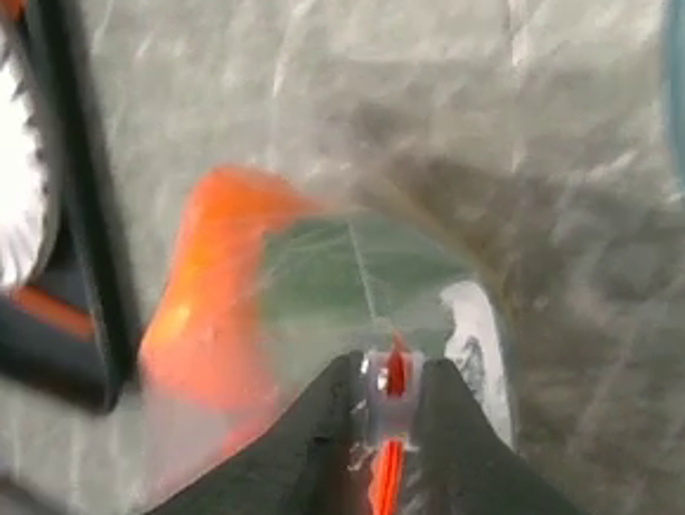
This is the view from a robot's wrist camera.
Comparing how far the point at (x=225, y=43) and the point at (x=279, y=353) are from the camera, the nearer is the point at (x=279, y=353).
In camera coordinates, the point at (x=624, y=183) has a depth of 29.7 centimeters.
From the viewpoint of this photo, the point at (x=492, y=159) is 33.3 centimeters away.
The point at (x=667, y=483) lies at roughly 31.8 centimeters from the camera.
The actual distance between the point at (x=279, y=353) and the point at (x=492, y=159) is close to 10.6 centimeters.
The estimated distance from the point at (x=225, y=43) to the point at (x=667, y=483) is 26.1 centimeters.
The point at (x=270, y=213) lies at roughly 31.9 centimeters from the camera.
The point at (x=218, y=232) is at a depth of 31.9 centimeters.
